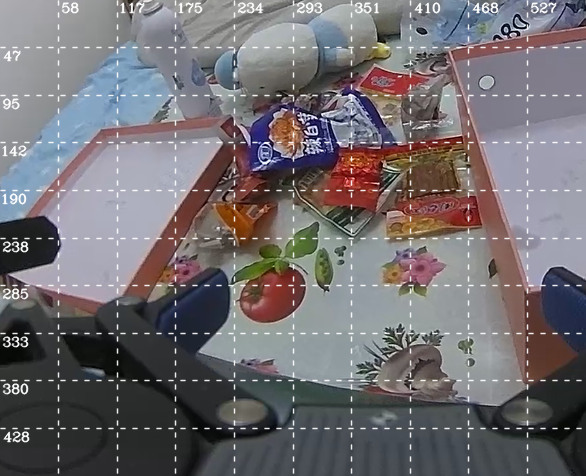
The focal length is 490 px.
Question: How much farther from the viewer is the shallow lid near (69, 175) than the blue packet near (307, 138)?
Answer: Roughly 7.9 in.

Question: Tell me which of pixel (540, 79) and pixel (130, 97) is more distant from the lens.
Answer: Pixel (130, 97) lies farther out.

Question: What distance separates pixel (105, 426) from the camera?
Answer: Approximately 2.3 in.

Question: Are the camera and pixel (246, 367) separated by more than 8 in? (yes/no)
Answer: Yes

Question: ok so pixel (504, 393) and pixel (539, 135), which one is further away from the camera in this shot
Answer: It's pixel (539, 135).

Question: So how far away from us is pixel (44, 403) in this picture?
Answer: Pixel (44, 403) sits about 2.4 in away.

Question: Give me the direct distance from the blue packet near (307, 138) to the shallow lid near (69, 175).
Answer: Looks like 18.0 in.

